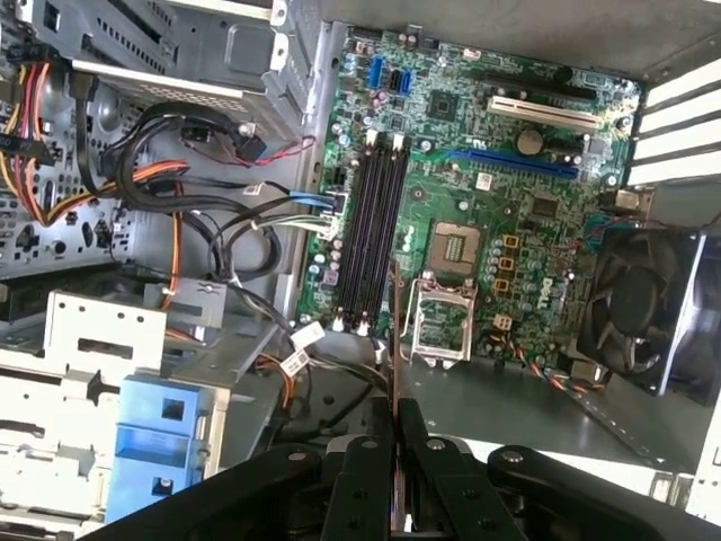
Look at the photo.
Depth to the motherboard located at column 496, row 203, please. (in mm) That's 365 mm.
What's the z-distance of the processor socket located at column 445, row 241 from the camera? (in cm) It's about 36.5 cm away.
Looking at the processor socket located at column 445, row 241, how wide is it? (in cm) That'd be about 3.9 cm.
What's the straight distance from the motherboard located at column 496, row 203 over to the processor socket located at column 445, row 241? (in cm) About 5.2 cm.
